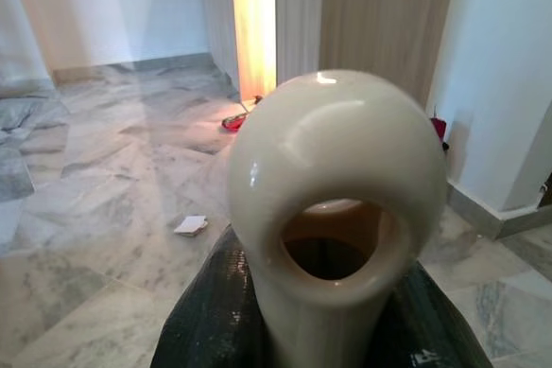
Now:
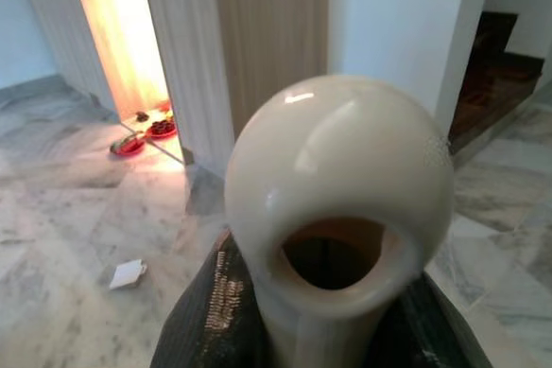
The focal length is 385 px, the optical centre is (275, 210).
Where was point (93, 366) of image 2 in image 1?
[137, 285]
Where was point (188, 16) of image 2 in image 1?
[300, 14]
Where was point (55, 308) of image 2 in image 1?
[130, 234]
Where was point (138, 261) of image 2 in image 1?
[203, 217]
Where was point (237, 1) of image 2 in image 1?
[343, 5]
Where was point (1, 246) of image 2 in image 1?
[115, 178]
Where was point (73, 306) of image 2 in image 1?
[143, 237]
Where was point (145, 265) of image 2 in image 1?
[206, 221]
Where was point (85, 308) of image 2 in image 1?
[150, 241]
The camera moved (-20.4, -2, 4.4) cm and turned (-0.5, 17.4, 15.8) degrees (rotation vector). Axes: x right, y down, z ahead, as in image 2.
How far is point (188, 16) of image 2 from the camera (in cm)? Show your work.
Match in image 1: (300, 14)
Lens distortion: small
With the camera's turn undone = (300, 14) rotated by (0.5, -17.4, -15.8) degrees = (124, 17)
Parallax in x = 124 - 188 = -64 px
Pixels from centre = 124 - 275 = -151 px
Depth = (focal length × move right - pixels from centre × move ahead) / parallax = (385 × (-20.4) - (-151) × 4.4) / (-64) = (-7854 - (-664.4)) / (-64) = -7189.6 / (-64) = 112.3 cm
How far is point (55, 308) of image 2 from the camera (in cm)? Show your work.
Match in image 1: (130, 234)
Lens distortion: small
With the camera's turn undone = (130, 234) rotated by (0.5, -17.4, -15.8) degrees = (-9, 298)
Parallax in x = -9 - 55 = -64 px
Pixels from centre = -9 - 275 = -284 px
Depth = (focal length × move right - pixels from centre × move ahead) / parallax = (385 × (-20.4) - (-284) × 4.4) / (-64) = (-7854 - (-1249.6)) / (-64) = -6604.4 / (-64) = 103.2 cm
